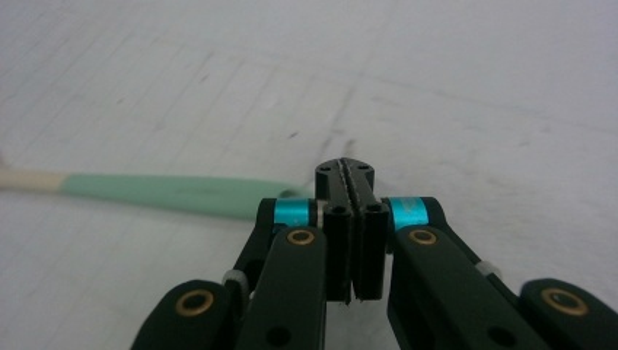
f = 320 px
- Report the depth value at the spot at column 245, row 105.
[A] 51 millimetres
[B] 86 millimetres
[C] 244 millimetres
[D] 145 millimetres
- [D] 145 millimetres
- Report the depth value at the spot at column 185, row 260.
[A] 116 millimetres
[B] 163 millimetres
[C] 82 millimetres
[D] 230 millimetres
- [A] 116 millimetres
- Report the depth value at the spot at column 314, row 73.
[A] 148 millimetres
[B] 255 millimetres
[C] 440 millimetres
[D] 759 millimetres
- [A] 148 millimetres
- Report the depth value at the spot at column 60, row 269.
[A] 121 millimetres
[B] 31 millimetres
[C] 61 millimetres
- [A] 121 millimetres
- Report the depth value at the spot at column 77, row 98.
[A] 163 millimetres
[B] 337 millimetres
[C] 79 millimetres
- [A] 163 millimetres
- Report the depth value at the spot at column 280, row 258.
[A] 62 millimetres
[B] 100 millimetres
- [A] 62 millimetres
